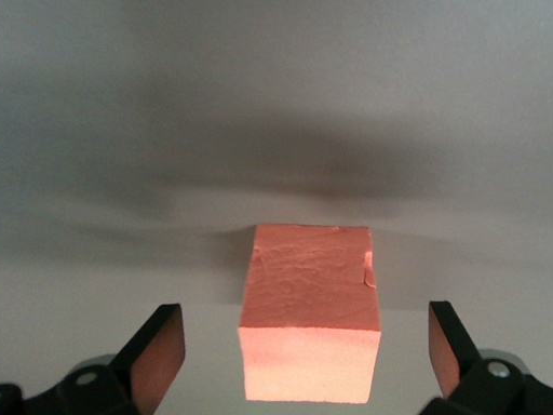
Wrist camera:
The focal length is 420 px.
Prompt: how should the end effector move to reach the orange block at (308, 331), relative to itself
Response: Right 0.1 cm, down 0.3 cm, back 1.2 cm.

